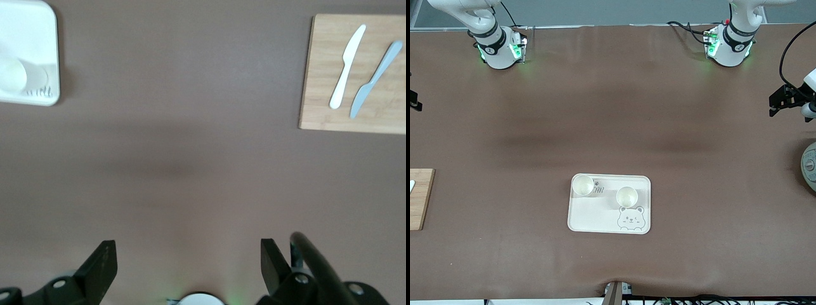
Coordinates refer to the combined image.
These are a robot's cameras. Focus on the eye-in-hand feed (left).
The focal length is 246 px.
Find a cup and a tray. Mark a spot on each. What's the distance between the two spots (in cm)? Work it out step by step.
Cup: at (13, 72), depth ~ 51.1 cm
Tray: at (38, 39), depth ~ 54.8 cm
Difference in the image plane ~ 9.2 cm
Depth difference = 54.8 - 51.1 = 3.7 cm
Distance = sqrt(difference in the image plane**2 + depth difference**2) = sqrt(9.2**2 + 3.7**2) = 9.9 cm
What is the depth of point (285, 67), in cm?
53.9
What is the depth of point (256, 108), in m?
0.564
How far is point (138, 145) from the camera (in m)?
0.599
